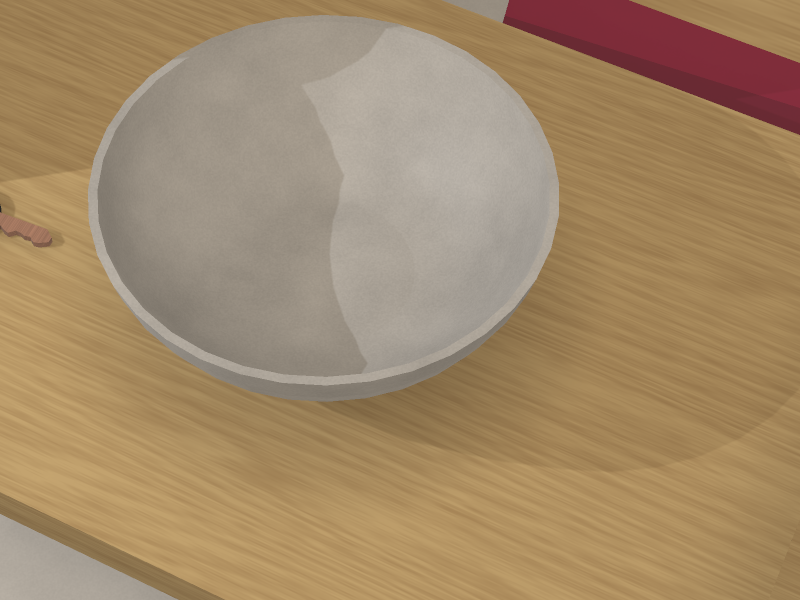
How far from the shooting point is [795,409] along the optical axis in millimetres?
620

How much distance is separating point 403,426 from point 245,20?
0.19m

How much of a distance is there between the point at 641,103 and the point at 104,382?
0.723 ft

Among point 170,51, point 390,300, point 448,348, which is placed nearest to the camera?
point 448,348

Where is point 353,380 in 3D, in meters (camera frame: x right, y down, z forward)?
(-0.014, 0.024, 0.566)

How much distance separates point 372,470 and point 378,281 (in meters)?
0.07

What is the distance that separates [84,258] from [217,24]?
11.6 centimetres

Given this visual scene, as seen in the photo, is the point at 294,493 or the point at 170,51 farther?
the point at 170,51

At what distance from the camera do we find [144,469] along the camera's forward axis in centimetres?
60.4

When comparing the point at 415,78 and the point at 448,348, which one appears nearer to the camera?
the point at 448,348

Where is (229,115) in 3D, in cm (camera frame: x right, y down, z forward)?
(-5.8, -6.3, 65.7)

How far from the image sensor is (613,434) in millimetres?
614

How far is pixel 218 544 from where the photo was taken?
1.931 feet

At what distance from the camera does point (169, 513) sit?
0.59 metres

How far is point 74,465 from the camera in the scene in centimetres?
60.4

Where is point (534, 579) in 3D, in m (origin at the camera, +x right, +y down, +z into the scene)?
(0.041, 0.085, 0.584)

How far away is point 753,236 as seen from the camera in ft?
2.17

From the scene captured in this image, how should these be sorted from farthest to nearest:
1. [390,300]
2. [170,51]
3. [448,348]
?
[170,51], [390,300], [448,348]

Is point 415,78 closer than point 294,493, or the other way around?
point 294,493

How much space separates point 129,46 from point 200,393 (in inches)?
6.11

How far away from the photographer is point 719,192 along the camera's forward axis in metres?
0.67

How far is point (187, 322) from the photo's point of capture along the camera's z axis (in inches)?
24.35

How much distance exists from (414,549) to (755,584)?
0.343 feet
